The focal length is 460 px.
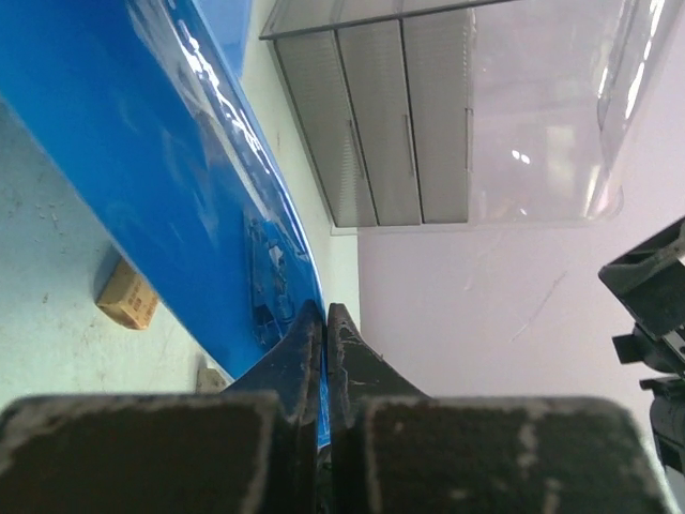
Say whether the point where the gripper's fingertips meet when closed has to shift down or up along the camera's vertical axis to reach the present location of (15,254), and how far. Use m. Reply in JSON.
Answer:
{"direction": "up", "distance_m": 0.019}

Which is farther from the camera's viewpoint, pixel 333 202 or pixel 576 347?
pixel 576 347

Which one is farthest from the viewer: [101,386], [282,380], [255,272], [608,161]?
[608,161]

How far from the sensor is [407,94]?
39.3 centimetres

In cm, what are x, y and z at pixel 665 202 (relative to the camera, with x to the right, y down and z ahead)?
(45.8, -7.7, 65.8)

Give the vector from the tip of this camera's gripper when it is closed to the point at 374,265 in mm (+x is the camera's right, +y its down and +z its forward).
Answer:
(56, -5, 606)

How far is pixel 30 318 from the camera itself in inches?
6.17

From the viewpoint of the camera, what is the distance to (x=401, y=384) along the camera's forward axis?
8.4cm

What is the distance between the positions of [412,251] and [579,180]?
303 millimetres

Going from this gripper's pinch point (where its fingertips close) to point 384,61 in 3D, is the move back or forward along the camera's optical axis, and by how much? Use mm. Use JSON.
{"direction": "forward", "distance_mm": 220}

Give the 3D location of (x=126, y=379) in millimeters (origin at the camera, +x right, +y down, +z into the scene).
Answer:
(-97, 55, 204)

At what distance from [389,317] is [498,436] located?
0.727 meters

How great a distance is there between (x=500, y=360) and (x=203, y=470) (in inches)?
29.33

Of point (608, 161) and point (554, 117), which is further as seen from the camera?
point (554, 117)

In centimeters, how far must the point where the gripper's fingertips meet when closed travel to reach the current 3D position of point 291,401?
7.6

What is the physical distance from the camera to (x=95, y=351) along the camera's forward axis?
186 millimetres

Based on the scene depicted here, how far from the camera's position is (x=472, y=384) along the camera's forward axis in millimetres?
727

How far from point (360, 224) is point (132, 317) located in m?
0.376

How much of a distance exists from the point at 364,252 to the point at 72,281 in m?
0.598

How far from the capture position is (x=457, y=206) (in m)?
0.497

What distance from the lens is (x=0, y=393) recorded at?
0.146 m

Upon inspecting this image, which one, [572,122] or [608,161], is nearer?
[608,161]

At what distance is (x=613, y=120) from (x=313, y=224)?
0.318 m

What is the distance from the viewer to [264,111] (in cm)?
36.8

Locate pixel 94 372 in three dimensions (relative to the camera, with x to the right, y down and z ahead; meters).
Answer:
(-0.102, 0.047, 0.185)

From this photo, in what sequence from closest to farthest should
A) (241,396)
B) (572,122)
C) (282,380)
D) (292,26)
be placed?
(241,396)
(282,380)
(292,26)
(572,122)

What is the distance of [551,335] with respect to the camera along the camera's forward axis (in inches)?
27.49
